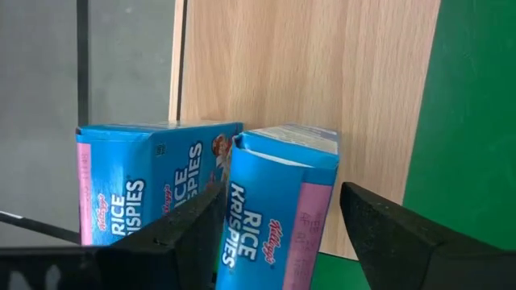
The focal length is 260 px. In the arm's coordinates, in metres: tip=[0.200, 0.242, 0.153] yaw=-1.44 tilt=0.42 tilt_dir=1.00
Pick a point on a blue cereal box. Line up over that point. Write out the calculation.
Blue cereal box: pixel (285, 155)
Going straight down, the gripper lands at: (284, 193)
Error right in the picture: about 0.005 m
Error up in the picture: about 0.017 m
Picture right, in the arm's axes = (cos(yaw), sin(yaw)) = (cos(-1.44), sin(-1.44)) = (0.130, -0.991)
Picture up, in the arm's axes = (-sin(yaw), cos(yaw)) = (0.991, 0.130)
Move = error right * picture right + error up * picture up = 0.005 * (0.130, -0.991) + 0.017 * (0.991, 0.130) = (0.017, -0.003) m
New position = tip + move = (0.200, 0.242) + (0.017, -0.003) = (0.217, 0.239) m
Length of the move = sqrt(0.017^2 + (-0.003)^2) = 0.017 m
Lined up before the move (within 0.02 m)? 0.017 < 0.02, so yes
